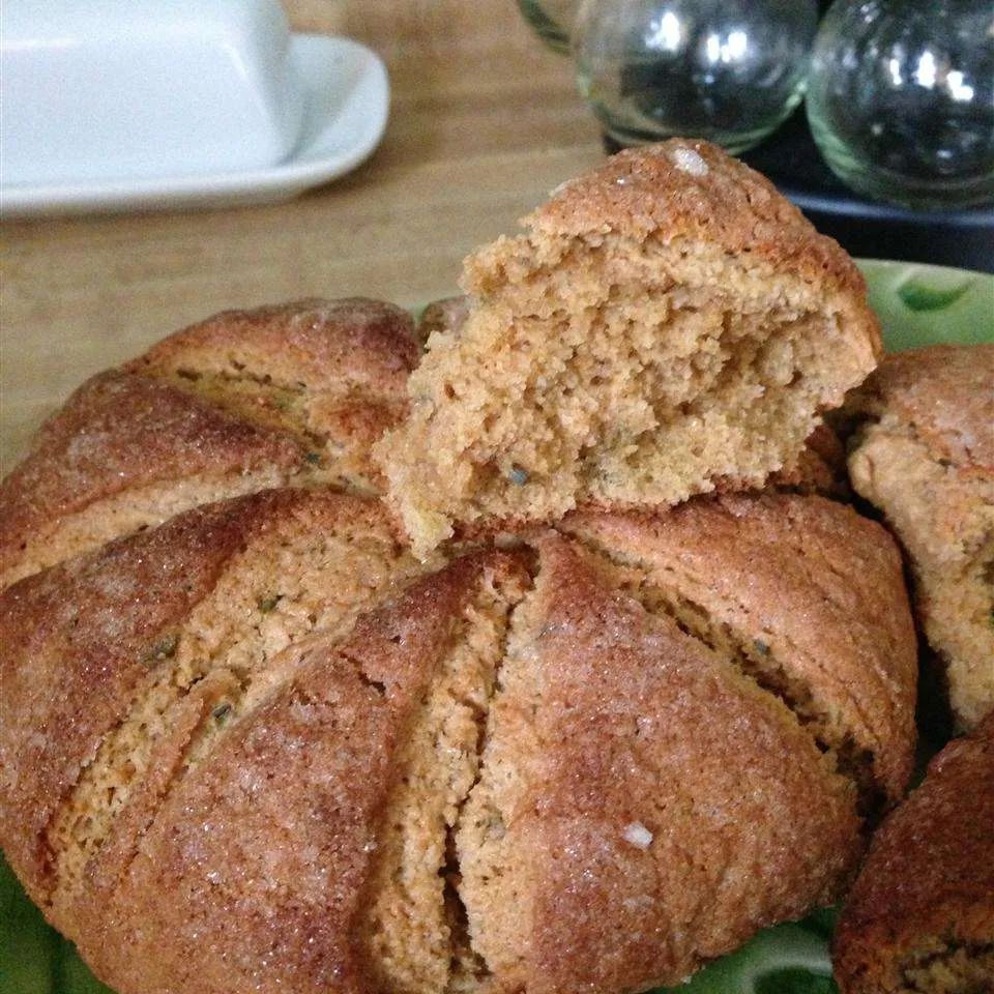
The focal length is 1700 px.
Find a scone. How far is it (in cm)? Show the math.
Location: (632, 351)
Endpoints: (387, 479), (835, 243)
Span in the image = sqrt((835 - 387)**2 + (479 - 243)**2) = 506 px
Real span ~ 7.8 cm
Depth = focal length * real span / span in the image = 1700 * 7.8 / 506 = 26.2 cm
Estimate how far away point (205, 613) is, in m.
0.263
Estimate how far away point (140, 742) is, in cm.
25.6
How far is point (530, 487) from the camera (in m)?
0.268
